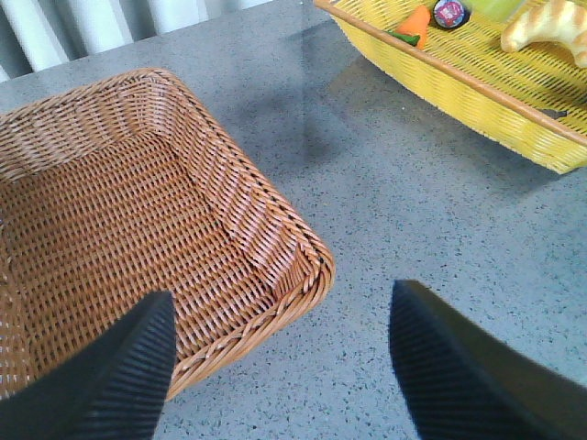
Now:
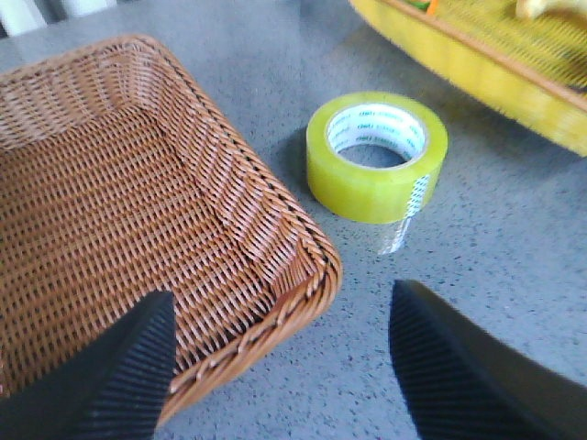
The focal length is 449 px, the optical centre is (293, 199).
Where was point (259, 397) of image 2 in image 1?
[260, 387]
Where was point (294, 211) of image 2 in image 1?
[294, 219]
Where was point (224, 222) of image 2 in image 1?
[230, 234]
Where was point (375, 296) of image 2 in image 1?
[368, 300]
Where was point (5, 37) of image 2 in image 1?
[31, 72]
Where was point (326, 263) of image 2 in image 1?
[321, 263]
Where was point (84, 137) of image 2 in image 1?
[104, 159]
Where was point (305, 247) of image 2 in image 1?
[303, 251]
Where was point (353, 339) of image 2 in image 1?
[347, 337]
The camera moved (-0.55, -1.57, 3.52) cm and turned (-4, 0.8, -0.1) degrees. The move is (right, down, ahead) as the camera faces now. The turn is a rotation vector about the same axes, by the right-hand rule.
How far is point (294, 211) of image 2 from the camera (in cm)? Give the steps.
Match in image 1: (294, 219)
Lens distortion: small
Corrected for the turn = (294, 219) rotated by (4, -0.8, 0.1) degrees = (288, 188)
Shift in y = 188 - 211 = -23 px
Pixels from centre = 188 - 199 = -11 px
Depth = (focal length * move down - pixels from centre * move ahead) / shift = (449 * (-1.57) - (-11) * 3.52) / (-23) = (-704.93 - (-38.72)) / (-23) = -666.21 / (-23) = 29.0 cm
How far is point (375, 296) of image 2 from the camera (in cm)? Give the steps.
Match in image 1: (368, 300)
Lens distortion: small
Corrected for the turn = (368, 300) rotated by (4, -0.8, 0.1) degrees = (360, 267)
Shift in y = 267 - 296 = -29 px
Pixels from centre = 267 - 199 = 68 px
Depth = (focal length * move down - pixels from centre * move ahead) / shift = (449 * (-1.57) - 68 * 3.52) / (-29) = (-704.93 - 239.36) / (-29) = -944.29 / (-29) = 32.6 cm
